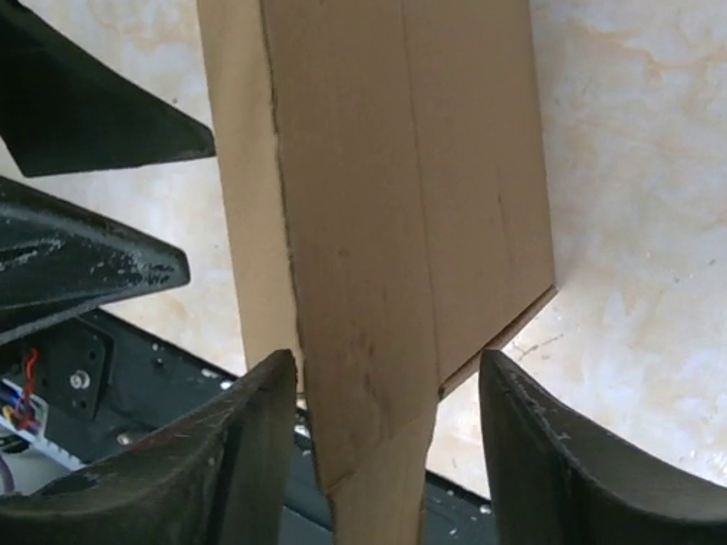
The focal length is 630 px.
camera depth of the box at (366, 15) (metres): 0.166
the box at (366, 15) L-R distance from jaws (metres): left by 0.006
